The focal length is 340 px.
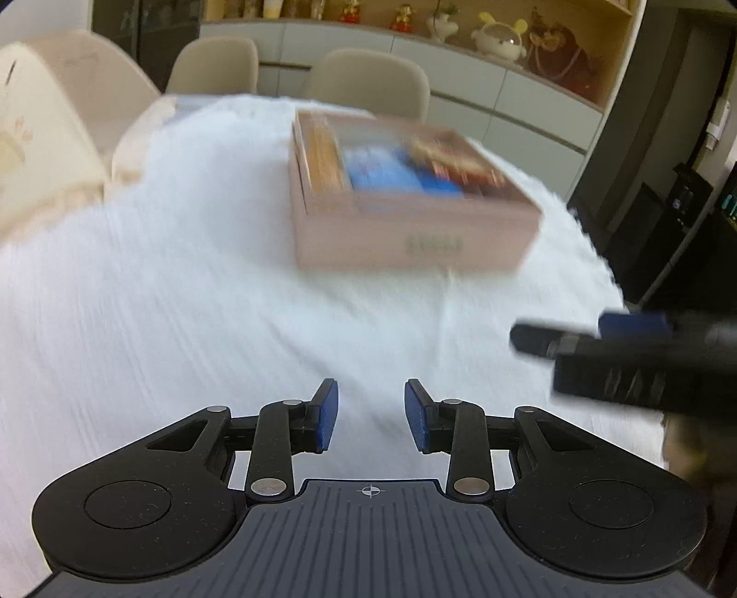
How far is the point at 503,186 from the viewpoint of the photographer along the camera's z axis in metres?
0.307

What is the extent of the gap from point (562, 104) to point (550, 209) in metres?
0.955

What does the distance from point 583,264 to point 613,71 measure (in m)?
1.224

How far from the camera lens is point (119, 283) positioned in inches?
8.05

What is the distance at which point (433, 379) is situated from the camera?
20.5 cm

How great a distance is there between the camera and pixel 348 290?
244 mm

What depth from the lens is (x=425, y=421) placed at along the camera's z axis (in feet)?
0.329

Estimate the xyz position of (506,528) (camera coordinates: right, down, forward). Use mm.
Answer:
(25, 40, 48)

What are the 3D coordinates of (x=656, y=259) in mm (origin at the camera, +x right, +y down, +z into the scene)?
(1849, -276, 1617)

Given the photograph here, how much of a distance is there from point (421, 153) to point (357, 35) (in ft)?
3.579

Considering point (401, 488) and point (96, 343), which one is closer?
point (401, 488)

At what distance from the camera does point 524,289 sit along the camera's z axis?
29.1cm

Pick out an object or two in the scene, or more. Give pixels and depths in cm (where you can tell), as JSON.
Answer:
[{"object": "tan cardboard box", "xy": [410, 235], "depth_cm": 24.6}, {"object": "white cloth", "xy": [184, 299], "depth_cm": 20.8}, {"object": "cream fabric bag", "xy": [41, 138]}]

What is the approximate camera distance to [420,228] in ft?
0.799

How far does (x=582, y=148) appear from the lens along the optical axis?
1.087 m

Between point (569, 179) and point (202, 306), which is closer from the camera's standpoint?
point (202, 306)

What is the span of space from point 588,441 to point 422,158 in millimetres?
296

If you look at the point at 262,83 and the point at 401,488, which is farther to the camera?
the point at 262,83
